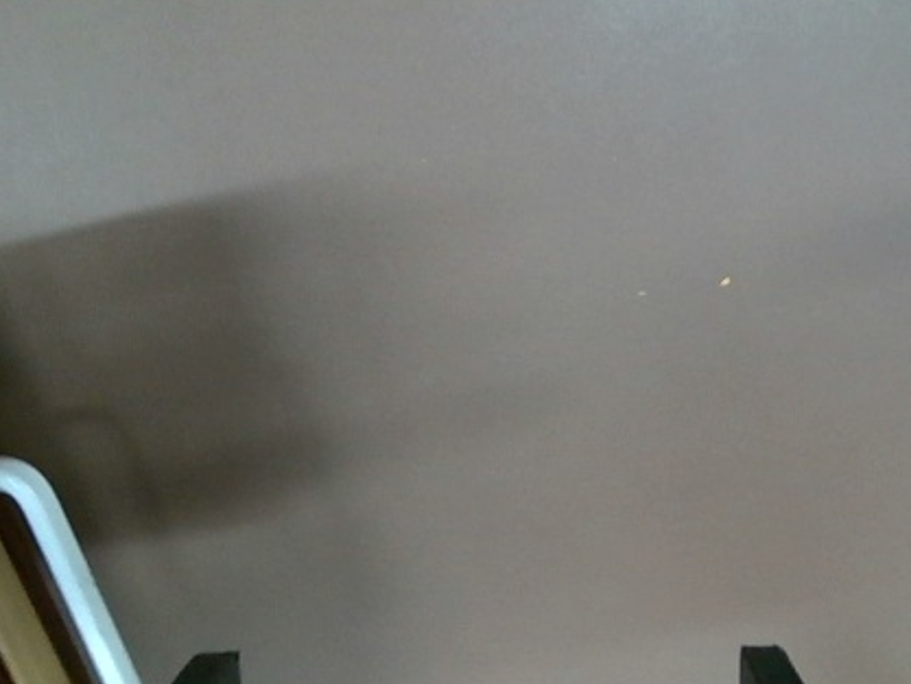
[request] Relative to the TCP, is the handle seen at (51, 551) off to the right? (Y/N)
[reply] N
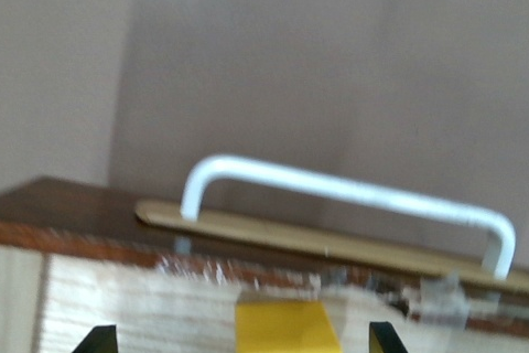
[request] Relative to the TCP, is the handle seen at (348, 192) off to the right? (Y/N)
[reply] Y
